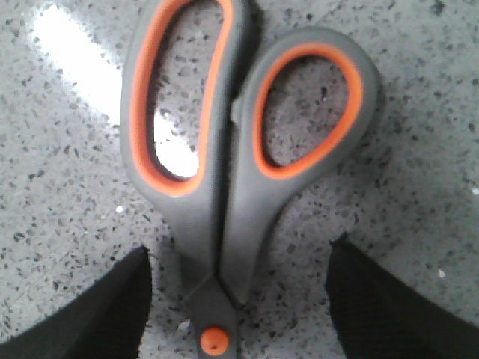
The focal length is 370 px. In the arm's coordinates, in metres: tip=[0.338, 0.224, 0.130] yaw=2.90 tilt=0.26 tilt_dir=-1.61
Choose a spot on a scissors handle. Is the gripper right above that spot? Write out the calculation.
Scissors handle: at (262, 186)
Spot straight below the gripper: (245, 264)
Gap right in the image ≈ 0.006 m
Gap up in the image ≈ 0.026 m
Image right, in the arm's axes = (cos(yaw), sin(yaw)) = (cos(2.90), sin(2.90)) = (-0.971, 0.239)
Image up, in the arm's axes = (-sin(yaw), cos(yaw)) = (-0.239, -0.971)
Move = gap right × image right + gap up × image up = 0.006 × (-0.971, 0.239) + 0.026 × (-0.239, -0.971) = (-0.012, -0.024) m
Goal = tip + move = (0.338, 0.224) + (-0.012, -0.024) = (0.326, 0.200) m
Distance to move = √((-0.012)² + (-0.024)²) = 0.027 m
Lined up (within 0.02 m)? 0.027 ≥ 0.02, so no
